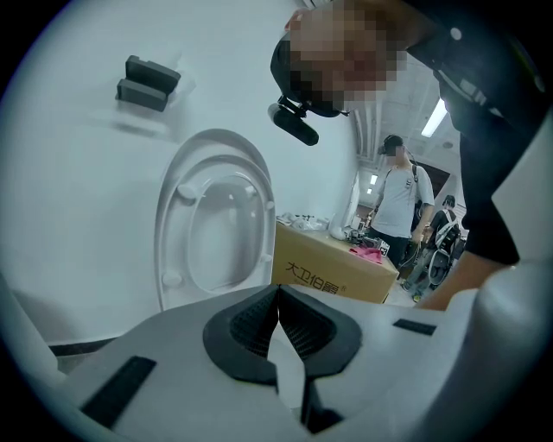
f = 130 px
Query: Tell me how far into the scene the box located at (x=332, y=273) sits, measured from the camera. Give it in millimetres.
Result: about 709 mm
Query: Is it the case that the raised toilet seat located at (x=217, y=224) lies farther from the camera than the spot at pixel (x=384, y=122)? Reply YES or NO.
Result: NO
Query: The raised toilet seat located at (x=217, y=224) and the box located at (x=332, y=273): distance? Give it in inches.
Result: about 26.6 in
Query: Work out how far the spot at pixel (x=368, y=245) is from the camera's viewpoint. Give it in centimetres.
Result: about 90.4 cm
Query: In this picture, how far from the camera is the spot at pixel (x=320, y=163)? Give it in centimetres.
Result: about 122.5 cm
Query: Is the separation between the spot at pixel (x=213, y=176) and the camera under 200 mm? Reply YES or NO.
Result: NO
